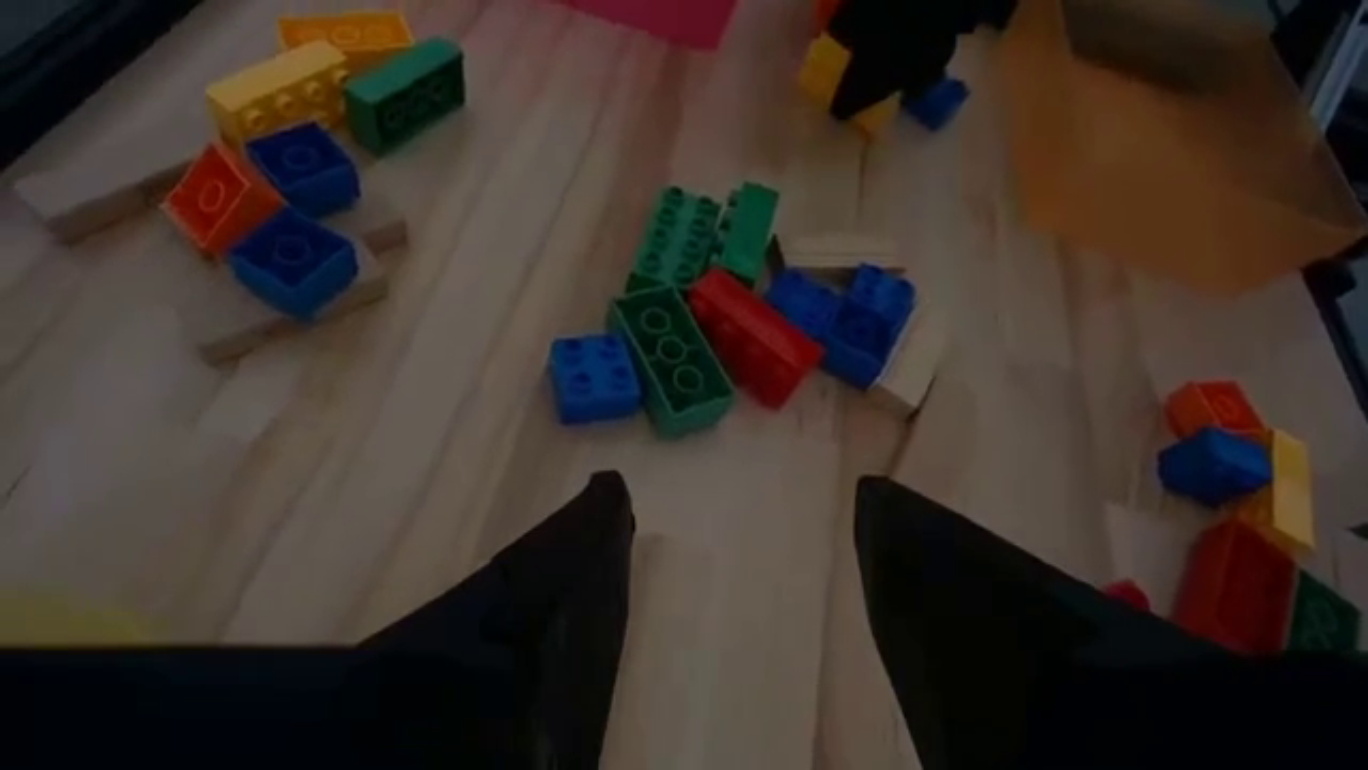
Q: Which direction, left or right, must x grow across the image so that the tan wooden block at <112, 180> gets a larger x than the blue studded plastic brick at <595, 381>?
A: Left.
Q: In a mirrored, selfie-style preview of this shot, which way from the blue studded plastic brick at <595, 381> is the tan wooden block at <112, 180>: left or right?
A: Right.
